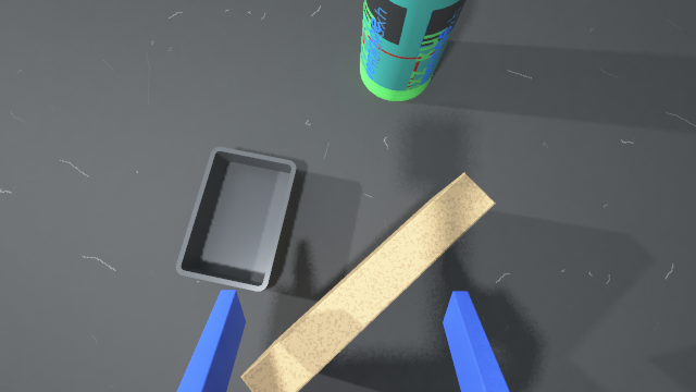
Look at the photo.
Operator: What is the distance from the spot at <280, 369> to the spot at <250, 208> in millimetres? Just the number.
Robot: 113
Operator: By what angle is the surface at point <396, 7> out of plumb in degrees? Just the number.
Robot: 0
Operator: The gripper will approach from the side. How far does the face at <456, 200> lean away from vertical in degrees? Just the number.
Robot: 90
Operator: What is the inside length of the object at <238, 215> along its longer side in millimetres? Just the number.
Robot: 77
